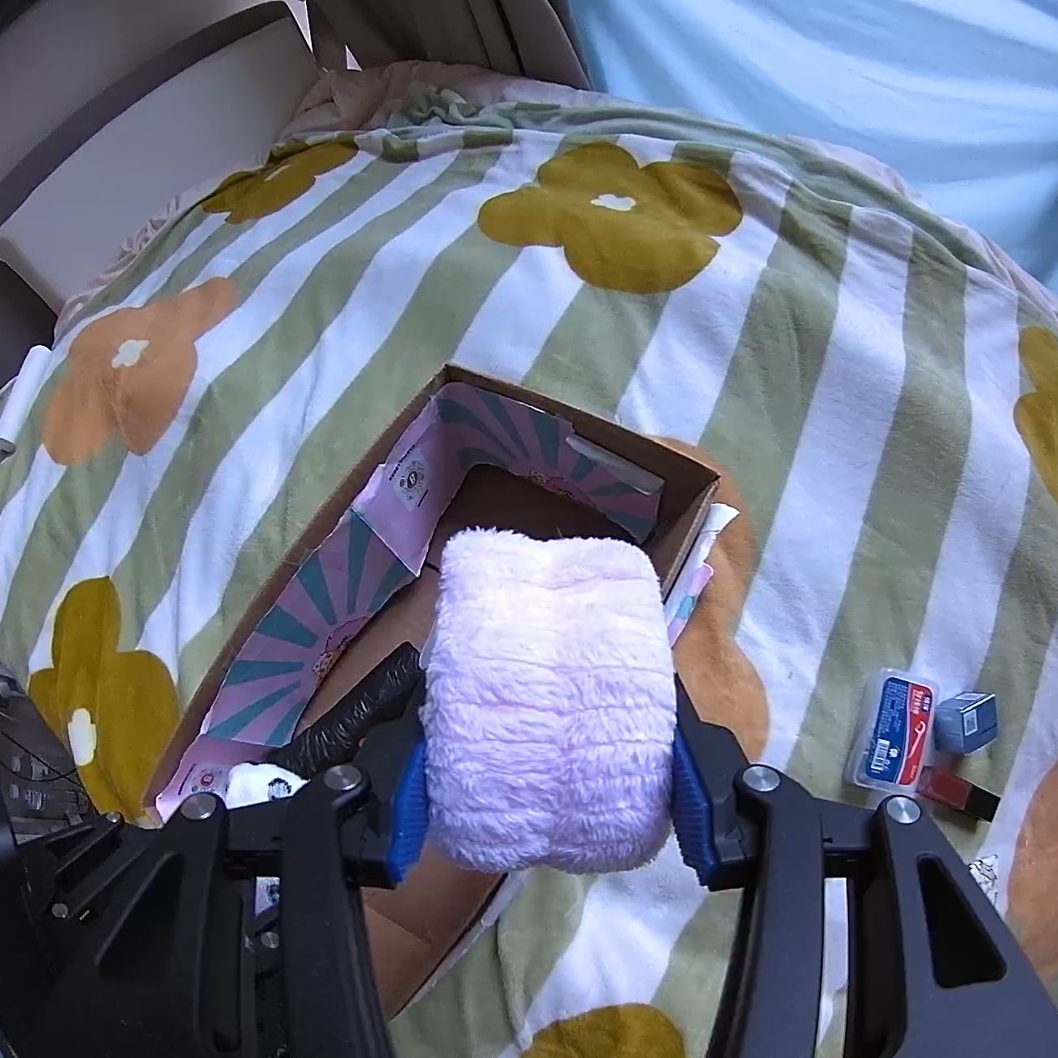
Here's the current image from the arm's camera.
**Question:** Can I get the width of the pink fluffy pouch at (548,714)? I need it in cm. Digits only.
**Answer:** 4.9

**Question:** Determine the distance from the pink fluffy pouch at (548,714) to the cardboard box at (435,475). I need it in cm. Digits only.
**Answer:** 22.9

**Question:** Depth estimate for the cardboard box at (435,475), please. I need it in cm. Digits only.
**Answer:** 29.6

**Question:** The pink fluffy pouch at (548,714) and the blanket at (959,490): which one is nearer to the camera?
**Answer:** pink fluffy pouch

